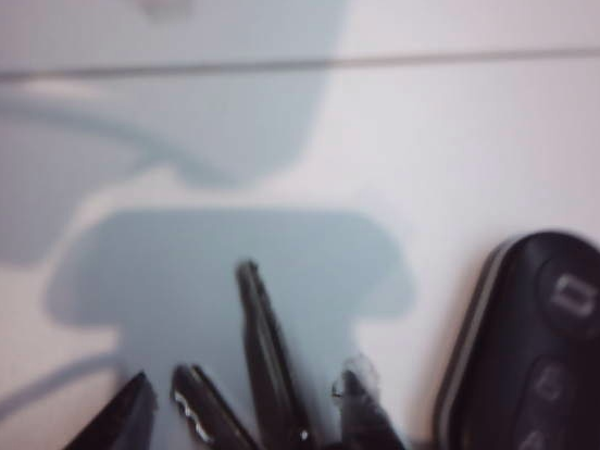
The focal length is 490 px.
- L/R of the fob at (533, 378) w.r.t. gripper: right
- the fob at (533, 378) forward offset from the gripper tips along the tool axis (cm): 0.9
